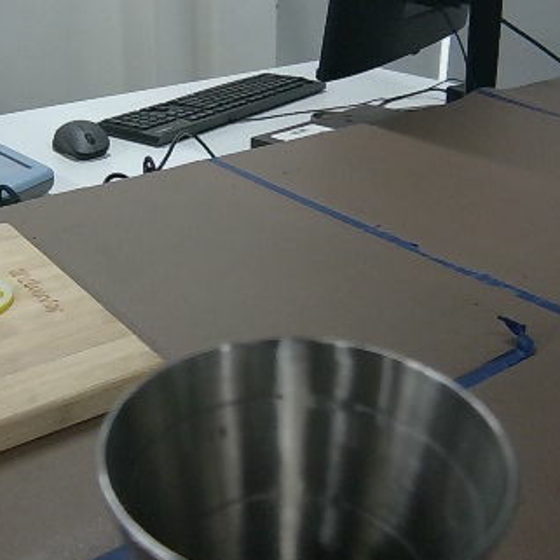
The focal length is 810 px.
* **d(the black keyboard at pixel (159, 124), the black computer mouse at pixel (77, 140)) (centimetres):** 14.3
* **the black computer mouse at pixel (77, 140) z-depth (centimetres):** 114.2
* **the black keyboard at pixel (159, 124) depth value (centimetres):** 122.9
